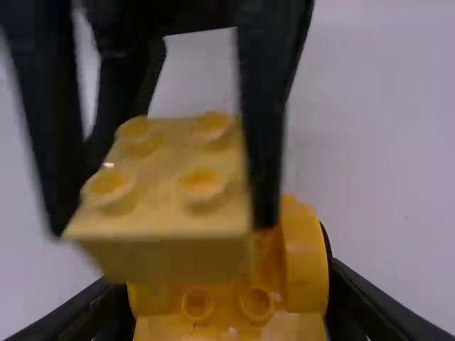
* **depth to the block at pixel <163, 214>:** 4.9 cm.
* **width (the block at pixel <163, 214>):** 3.1 cm.
